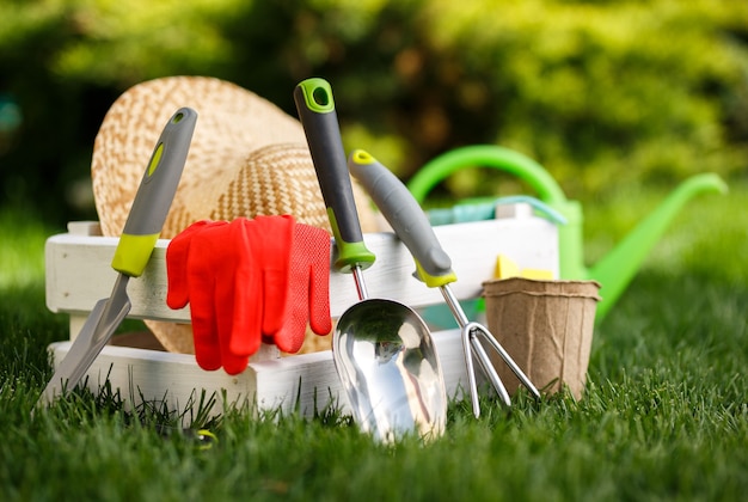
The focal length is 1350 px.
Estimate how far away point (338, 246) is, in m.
1.095
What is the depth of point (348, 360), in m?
1.071
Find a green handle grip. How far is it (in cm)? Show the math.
Location: (332, 170)
Edges: (308, 79), (356, 265)
Span in pixels = √((356 - 308)² + (265 - 79)²) = 192 px
True span ≈ 15.5 cm
Depth = focal length · true span / span in pixels = 1350 · 15.5 / 192 = 109.0 cm
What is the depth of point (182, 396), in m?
1.094
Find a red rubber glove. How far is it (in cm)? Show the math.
Location: (216, 289)
Edges: (206, 221), (230, 373)
Span in pixels = √((230 - 206)² + (373 - 221)²) = 154 px
True span ≈ 11.8 cm
Depth = focal length · true span / span in pixels = 1350 · 11.8 / 154 = 103.4 cm
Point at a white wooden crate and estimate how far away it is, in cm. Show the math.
Location: (268, 366)
Edges: (53, 344), (555, 276)
Span in pixels = √((555 - 53)² + (344 - 276)²) = 507 px
True span ≈ 42.6 cm
Depth = focal length · true span / span in pixels = 1350 · 42.6 / 507 = 113.4 cm
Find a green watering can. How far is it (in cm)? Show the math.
Location: (572, 212)
Edges: (427, 164), (654, 243)
Span in pixels = √((654 - 427)² + (243 - 164)²) = 240 px
True span ≈ 24.9 cm
Depth = focal length · true span / span in pixels = 1350 · 24.9 / 240 = 140.1 cm
